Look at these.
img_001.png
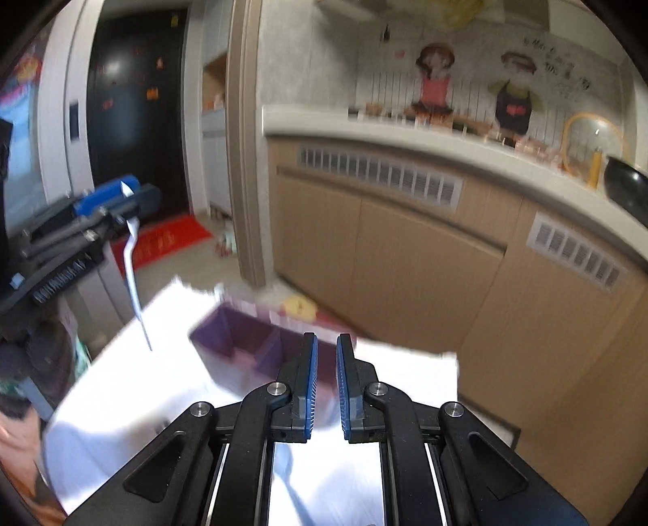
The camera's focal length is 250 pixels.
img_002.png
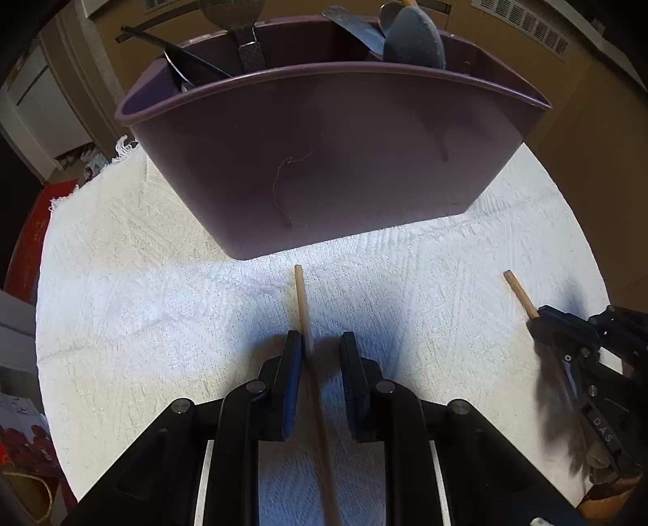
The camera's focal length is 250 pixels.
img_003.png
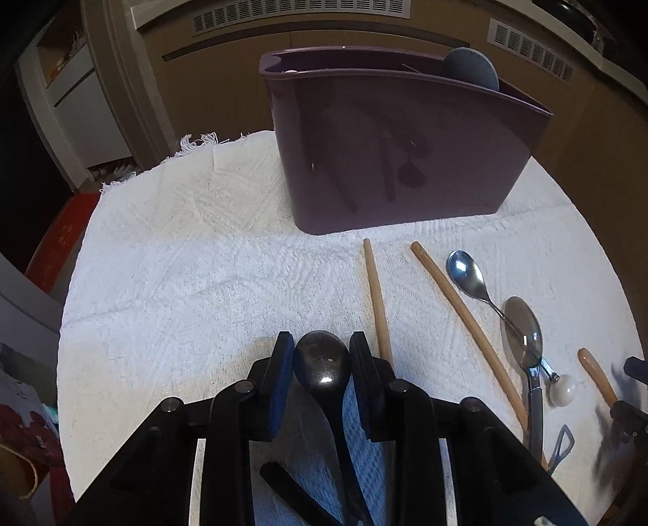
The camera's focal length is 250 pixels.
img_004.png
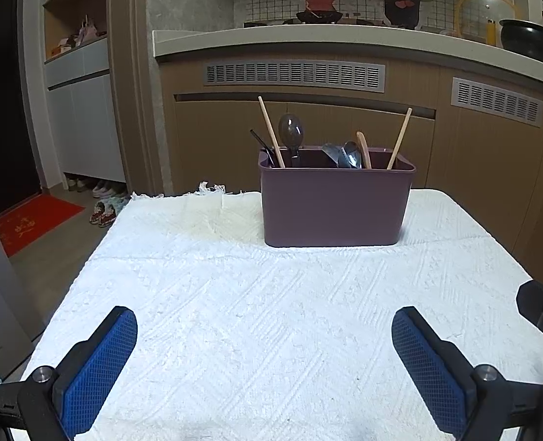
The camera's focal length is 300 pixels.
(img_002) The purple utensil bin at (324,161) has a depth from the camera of 83 mm.
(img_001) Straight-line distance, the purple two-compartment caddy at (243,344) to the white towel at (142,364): 200 mm.
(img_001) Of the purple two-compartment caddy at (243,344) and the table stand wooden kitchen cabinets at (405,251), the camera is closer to the purple two-compartment caddy.
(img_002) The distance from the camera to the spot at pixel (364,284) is 138 mm.
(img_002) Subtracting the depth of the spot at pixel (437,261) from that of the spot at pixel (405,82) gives -89 mm.
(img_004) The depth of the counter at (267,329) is 266 mm.
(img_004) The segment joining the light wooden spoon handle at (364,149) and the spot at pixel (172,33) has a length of 1014 mm.
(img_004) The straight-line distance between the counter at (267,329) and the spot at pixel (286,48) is 807 mm.
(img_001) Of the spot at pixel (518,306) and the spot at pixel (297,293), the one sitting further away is the spot at pixel (297,293).
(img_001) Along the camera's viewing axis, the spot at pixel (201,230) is 1899 mm out.
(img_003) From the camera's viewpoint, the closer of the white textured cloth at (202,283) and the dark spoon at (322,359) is the dark spoon.
